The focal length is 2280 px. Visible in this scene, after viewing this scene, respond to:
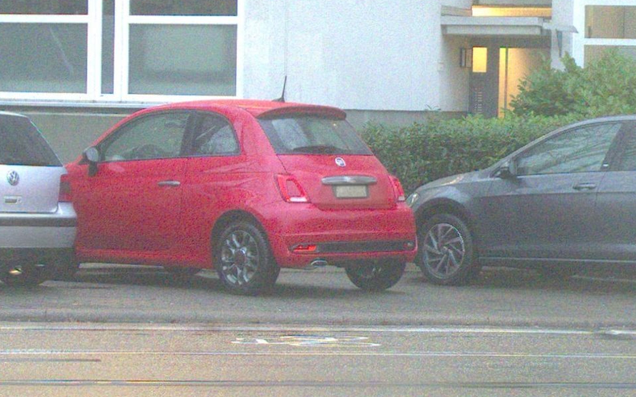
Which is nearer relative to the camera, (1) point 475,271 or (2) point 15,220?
(2) point 15,220

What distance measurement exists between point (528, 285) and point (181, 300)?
140 inches

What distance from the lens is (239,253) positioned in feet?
56.6

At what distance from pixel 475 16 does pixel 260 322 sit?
16.1 meters

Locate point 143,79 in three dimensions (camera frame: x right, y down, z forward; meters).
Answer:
(-1.96, -1.33, 25.73)

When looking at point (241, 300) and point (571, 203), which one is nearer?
point (241, 300)

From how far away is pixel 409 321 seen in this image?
1556 centimetres

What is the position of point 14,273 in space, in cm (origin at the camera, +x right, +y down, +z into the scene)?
(-236, 58, 1778)

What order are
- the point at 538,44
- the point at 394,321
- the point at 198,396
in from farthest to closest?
the point at 538,44, the point at 394,321, the point at 198,396

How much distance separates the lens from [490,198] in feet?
62.1

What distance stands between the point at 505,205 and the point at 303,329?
397 cm

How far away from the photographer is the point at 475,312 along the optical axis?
1653cm

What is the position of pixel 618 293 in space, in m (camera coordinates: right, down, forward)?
(2.43, 0.76, 18.40)

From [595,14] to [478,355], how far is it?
58.9 feet

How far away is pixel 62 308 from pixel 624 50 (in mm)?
14077

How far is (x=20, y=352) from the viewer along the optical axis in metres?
13.1

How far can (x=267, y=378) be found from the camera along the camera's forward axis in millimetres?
11896

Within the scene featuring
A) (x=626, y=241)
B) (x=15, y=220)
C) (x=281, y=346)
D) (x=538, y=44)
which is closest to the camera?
(x=281, y=346)

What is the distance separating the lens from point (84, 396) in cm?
1108

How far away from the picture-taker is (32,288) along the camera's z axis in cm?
1743

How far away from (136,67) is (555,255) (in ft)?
28.4

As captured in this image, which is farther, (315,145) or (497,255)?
(497,255)

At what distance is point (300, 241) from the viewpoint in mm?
16958
